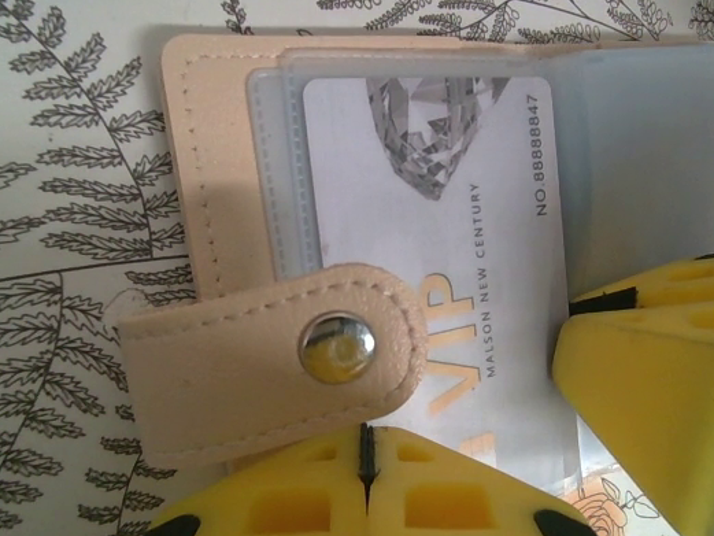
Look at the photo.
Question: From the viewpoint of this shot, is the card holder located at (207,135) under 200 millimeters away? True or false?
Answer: true

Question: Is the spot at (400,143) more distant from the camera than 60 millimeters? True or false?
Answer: true

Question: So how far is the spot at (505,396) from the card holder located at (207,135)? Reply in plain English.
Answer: Close to 76 millimeters.

